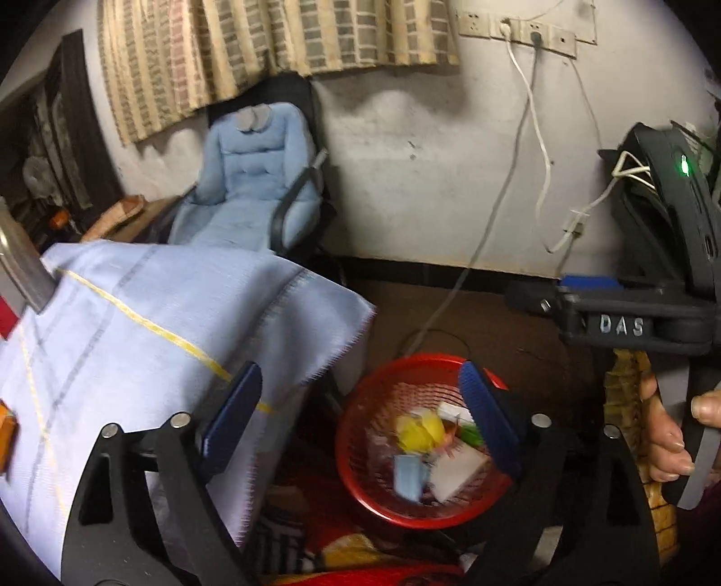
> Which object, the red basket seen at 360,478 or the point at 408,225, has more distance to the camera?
the point at 408,225
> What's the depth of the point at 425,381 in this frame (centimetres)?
35.4 centimeters
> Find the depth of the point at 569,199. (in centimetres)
70.4 centimeters
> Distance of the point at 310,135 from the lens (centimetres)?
72.2 centimeters
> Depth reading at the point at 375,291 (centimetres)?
119.7 centimeters
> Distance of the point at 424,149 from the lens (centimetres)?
76.9 centimeters
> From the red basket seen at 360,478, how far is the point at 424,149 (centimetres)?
84.4 centimeters
